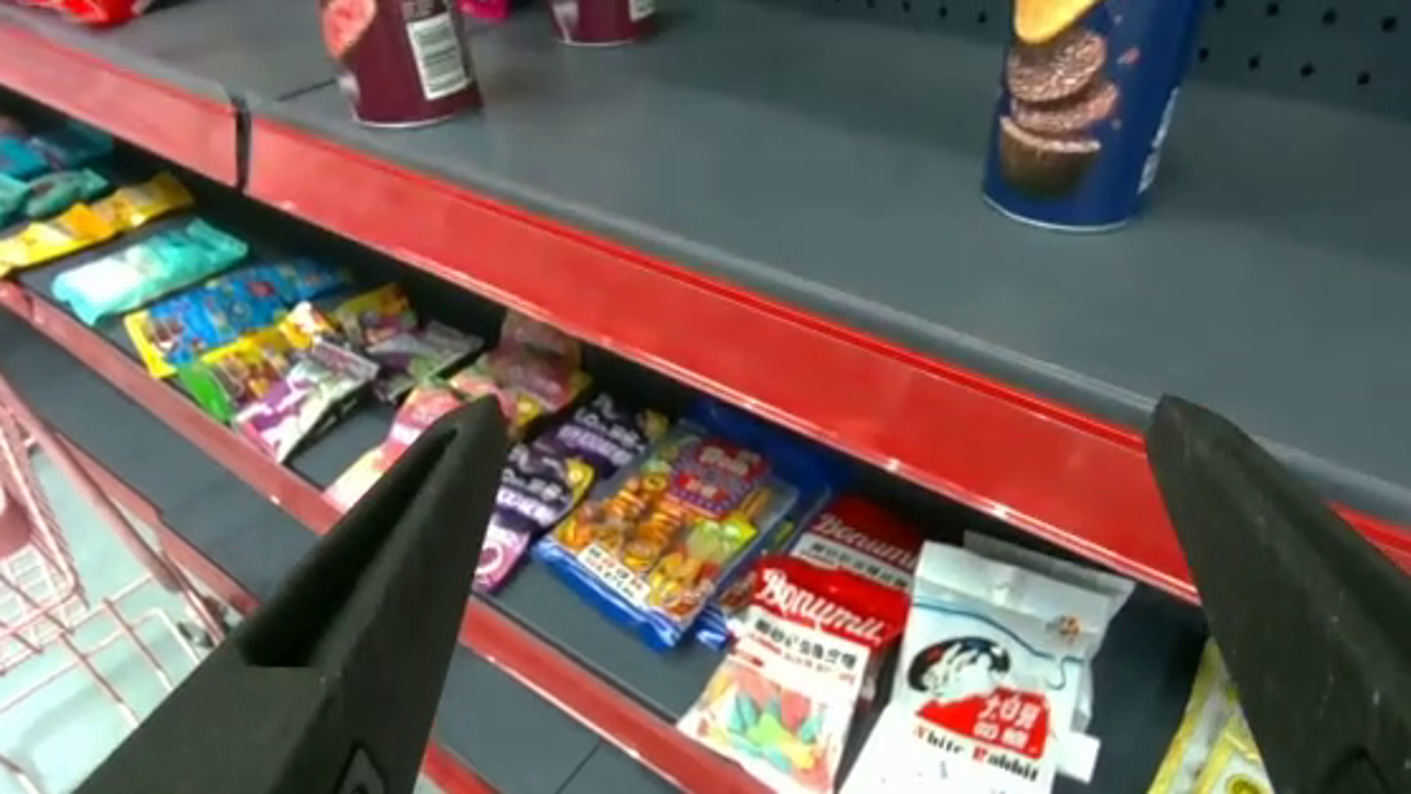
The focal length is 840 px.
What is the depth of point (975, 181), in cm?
36.5
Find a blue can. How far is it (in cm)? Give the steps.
Location: (1097, 59)
Edges: (1000, 90), (1168, 120)
Apparent size = √((1168 - 1000)² + (120 - 90)²) = 171 px
Real size ≈ 6.0 cm
Distance from the camera = focal length · real size / apparent size = 840 · 6.0 / 171 = 29.5 cm
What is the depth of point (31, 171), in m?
1.328
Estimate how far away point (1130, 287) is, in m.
0.296
